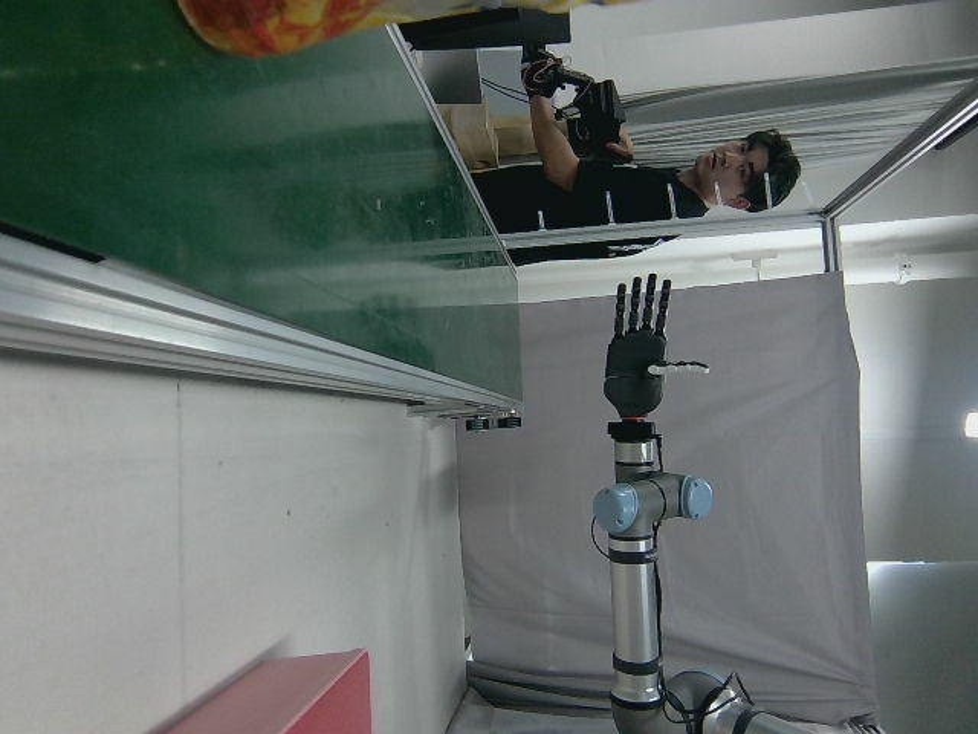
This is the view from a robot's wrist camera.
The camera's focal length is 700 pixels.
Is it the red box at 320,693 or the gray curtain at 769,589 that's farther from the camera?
gray curtain
